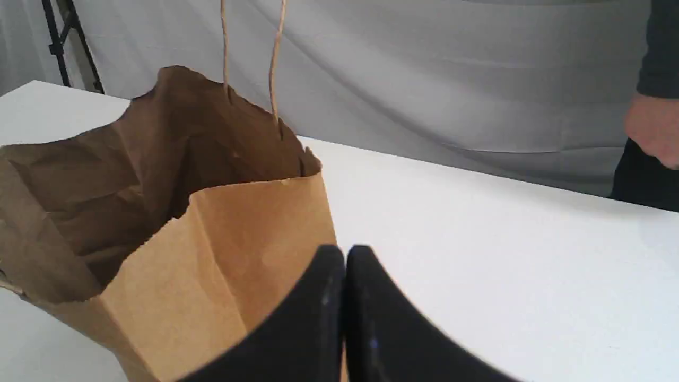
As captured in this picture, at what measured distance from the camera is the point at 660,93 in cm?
50.3

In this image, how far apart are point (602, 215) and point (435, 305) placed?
0.238 metres

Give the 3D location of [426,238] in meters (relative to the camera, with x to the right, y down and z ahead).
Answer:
(0.096, 0.088, 0.567)

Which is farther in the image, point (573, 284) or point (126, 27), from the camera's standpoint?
point (126, 27)

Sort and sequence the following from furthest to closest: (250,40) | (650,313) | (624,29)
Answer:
1. (250,40)
2. (624,29)
3. (650,313)

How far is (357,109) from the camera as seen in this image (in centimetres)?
120.4

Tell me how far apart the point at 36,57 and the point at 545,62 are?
1.438 meters

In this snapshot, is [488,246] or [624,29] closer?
[488,246]

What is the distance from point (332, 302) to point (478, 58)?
0.965 metres

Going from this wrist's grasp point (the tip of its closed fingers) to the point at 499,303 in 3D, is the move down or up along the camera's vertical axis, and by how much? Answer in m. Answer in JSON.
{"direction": "down", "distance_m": 0.111}

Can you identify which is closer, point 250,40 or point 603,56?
point 603,56

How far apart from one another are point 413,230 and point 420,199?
2.18 inches

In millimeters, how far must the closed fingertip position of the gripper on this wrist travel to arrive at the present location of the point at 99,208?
274

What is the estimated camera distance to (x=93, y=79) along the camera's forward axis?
1.583 m

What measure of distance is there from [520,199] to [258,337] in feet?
1.901

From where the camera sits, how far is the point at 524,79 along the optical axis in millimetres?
968

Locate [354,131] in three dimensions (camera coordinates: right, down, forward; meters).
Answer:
(0.025, -0.081, 1.242)

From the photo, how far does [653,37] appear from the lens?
1.681ft

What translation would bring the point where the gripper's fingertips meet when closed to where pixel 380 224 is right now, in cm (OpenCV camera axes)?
(4.5, 4.5, 47.3)

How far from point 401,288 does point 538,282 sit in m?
0.141

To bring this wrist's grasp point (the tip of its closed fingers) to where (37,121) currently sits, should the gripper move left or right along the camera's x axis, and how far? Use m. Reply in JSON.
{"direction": "left", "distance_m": 0.524}

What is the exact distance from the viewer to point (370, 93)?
1160mm

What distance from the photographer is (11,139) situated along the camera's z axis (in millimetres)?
785

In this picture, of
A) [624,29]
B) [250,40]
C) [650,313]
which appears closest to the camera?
[650,313]

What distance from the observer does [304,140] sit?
2.476 feet

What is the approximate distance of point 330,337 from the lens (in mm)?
78

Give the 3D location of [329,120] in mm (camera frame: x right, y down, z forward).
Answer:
(-40, -113, 1265)
